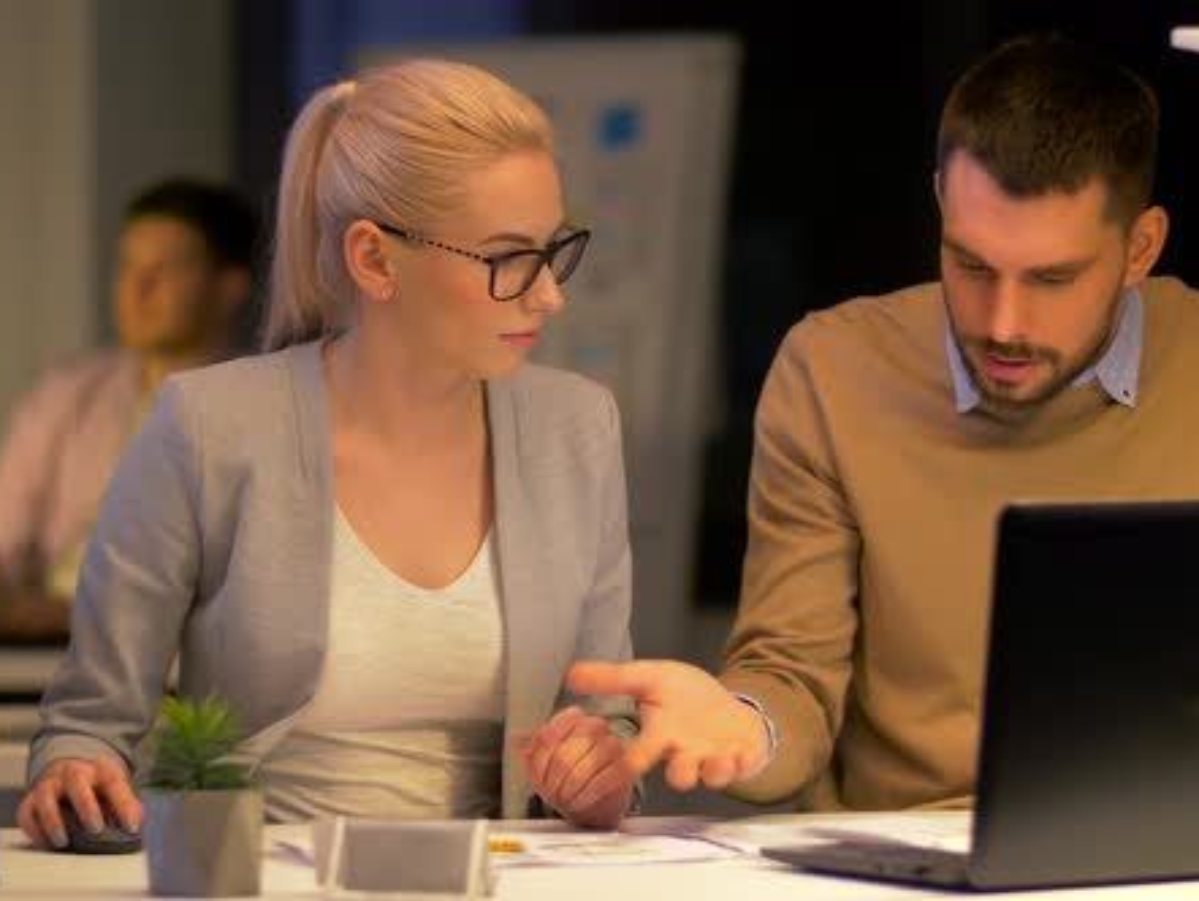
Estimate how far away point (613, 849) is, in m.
3.642
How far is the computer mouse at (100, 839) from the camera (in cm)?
362.2
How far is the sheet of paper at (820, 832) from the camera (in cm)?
384.9
